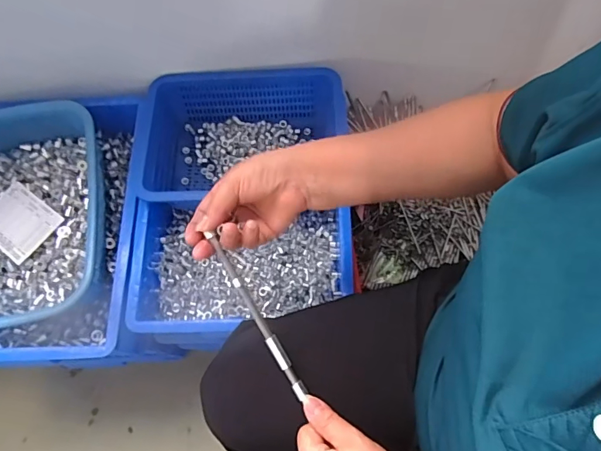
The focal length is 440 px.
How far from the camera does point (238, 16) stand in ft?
2.20

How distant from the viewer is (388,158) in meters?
0.41

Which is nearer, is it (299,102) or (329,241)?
(329,241)

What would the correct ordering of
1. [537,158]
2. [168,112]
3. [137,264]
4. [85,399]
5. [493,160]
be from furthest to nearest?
[85,399], [168,112], [137,264], [493,160], [537,158]

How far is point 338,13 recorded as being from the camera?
0.67m

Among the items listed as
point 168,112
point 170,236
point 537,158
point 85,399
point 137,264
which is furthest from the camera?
point 85,399

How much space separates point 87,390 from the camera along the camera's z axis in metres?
0.86

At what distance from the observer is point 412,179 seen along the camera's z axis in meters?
0.42

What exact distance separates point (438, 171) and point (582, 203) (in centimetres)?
20.4

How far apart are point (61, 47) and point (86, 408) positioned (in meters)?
0.64

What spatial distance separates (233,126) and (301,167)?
0.39 m

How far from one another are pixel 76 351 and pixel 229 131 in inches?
16.40

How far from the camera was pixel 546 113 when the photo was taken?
0.25 meters

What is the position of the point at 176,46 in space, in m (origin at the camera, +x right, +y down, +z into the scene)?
(-0.198, -0.286, 0.712)

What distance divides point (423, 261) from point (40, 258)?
617mm

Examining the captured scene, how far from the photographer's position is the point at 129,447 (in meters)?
0.82

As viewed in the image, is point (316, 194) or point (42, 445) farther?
point (42, 445)

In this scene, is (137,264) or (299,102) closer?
(137,264)

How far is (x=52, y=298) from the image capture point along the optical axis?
2.101ft

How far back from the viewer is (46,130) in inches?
29.47

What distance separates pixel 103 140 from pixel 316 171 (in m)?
0.52

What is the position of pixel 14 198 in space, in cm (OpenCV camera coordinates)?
(-44.2, -4.2, 69.0)

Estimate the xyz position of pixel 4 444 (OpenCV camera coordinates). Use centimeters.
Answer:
(-55.2, 40.8, 83.1)
